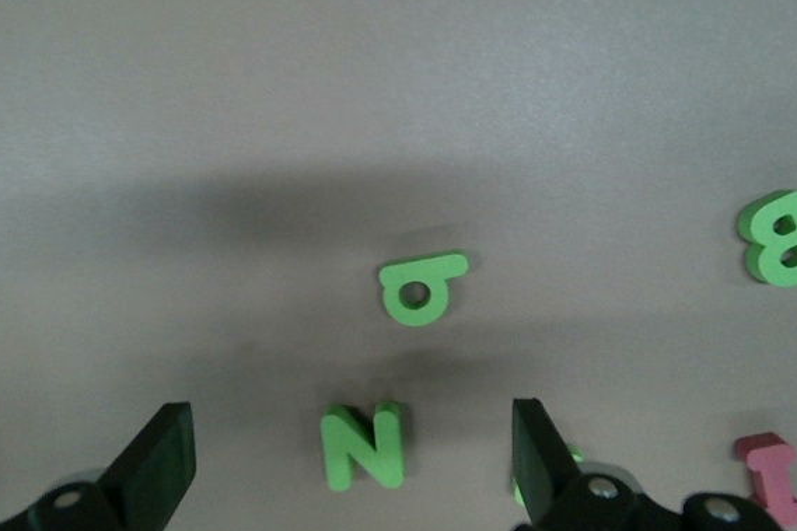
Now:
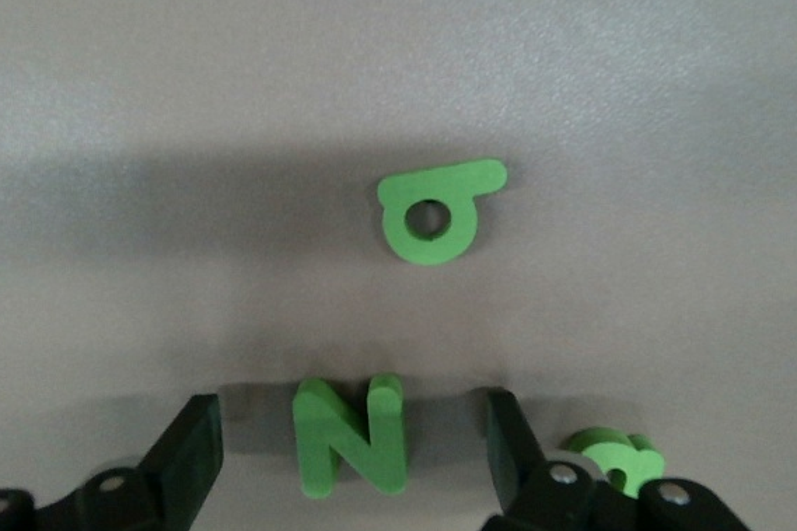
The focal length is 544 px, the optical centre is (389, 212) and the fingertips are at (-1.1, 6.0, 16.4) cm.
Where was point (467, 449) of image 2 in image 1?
[447, 455]
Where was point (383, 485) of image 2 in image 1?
[386, 481]
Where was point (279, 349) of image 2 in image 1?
[309, 383]
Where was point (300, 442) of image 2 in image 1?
[327, 451]
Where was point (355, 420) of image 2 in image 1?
[366, 434]
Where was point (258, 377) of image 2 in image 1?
[295, 404]
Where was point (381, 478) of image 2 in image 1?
[385, 476]
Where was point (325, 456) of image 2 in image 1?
[345, 461]
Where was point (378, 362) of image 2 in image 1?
[382, 392]
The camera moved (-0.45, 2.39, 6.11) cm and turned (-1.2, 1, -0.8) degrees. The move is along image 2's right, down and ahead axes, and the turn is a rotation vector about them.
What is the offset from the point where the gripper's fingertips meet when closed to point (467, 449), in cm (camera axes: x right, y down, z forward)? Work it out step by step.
Match in image 1: (447, 455)
Lens distortion: small
With the camera's turn undone = (447, 455) rotated by (1.2, -1, 0.8) degrees = (434, 442)
Parallax in x = 434 - 467 = -33 px
Pixels from centre = 434 - 389 = 45 px
Depth = (focal length * move right - pixels from centre * move ahead) / parallax = (544 * (-0.45) - 45 * 6.11) / (-33) = (-244.8 - 274.95) / (-33) = -519.75 / (-33) = 15.8 cm
Right of the camera = (x - centre x) * depth / focal length = (467 - 389) * 15.8 / 544 = 2.3 cm
Down from the camera = (y - centre y) * depth / focal length = (449 - 212) * 15.8 / 544 = 6.9 cm
From the fingertips = (right, down, depth) - fingertips = (2.3, 6.9, 15.8) - (-1.1, 6.0, 16.4) = (3.4, 0.9, -0.6) cm
Between the fingers? maybe
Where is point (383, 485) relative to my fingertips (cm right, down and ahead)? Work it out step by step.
Match in image 1: (386, 481)
Lens distortion: small
With the camera's turn undone = (386, 481) rotated by (1.2, -1, 0.8) degrees = (373, 467)
Parallax in y = 467 - 485 = -18 px
Pixels from centre = 467 - 212 = 255 px
Depth = (focal length * move down - pixels from centre * move ahead) / parallax = (544 * 2.39 - 255 * 6.11) / (-18) = (1300.16 - 1558.05) / (-18) = -257.89 / (-18) = 14.3 cm
Right of the camera = (x - centre x) * depth / focal length = (383 - 389) * 14.3 / 544 = -0.2 cm
Down from the camera = (y - centre y) * depth / focal length = (485 - 212) * 14.3 / 544 = 7.2 cm
From the fingertips = (right, down, depth) - fingertips = (-0.2, 7.2, 14.3) - (-1.1, 6.0, 16.4) = (0.9, 1.2, -2.1) cm
Between the fingers? maybe
